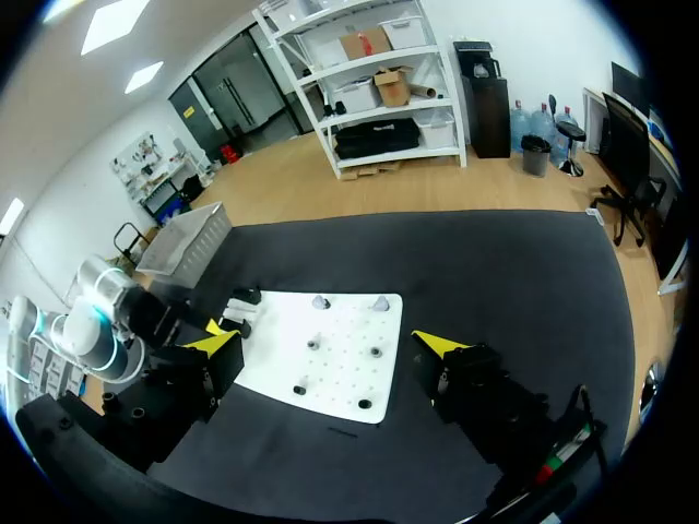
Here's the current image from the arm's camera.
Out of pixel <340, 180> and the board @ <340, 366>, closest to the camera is the board @ <340, 366>.
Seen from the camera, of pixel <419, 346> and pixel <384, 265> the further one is pixel <384, 265>.
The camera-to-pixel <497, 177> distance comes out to 1359 millimetres.
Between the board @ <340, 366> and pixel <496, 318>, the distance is 193 millimetres.
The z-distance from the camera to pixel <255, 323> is 335 millimetres.
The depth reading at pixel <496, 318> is 213 millimetres.
